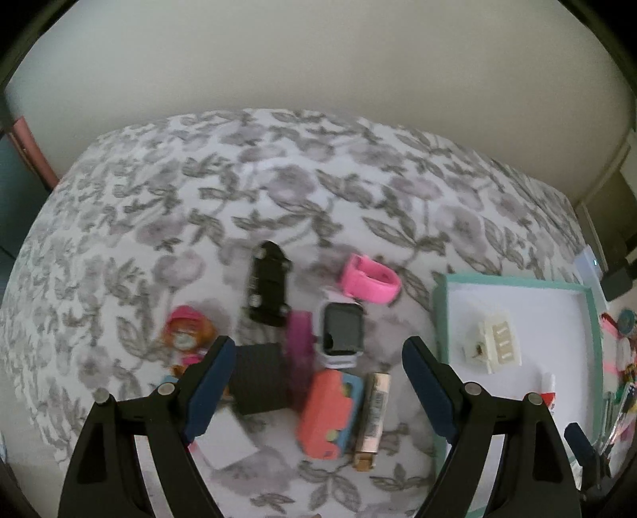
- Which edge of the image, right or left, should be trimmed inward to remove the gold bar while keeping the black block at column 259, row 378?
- Right
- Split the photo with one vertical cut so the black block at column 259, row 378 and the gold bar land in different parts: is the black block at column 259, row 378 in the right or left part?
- Left
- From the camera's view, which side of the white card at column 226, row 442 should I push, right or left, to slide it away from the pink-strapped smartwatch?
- Right
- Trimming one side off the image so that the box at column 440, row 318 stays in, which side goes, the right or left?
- Left
